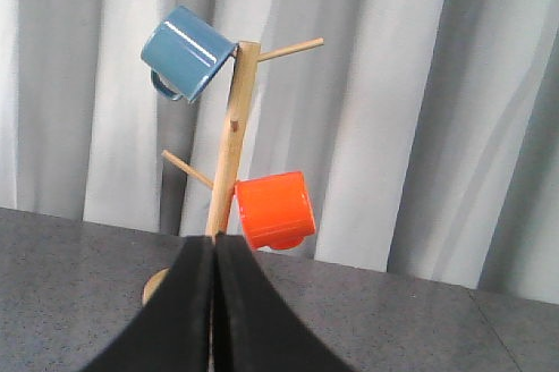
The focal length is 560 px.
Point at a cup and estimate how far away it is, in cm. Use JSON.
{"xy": [184, 51], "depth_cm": 50.6}
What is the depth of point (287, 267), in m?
0.71
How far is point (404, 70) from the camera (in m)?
0.65
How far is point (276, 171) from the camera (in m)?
0.72
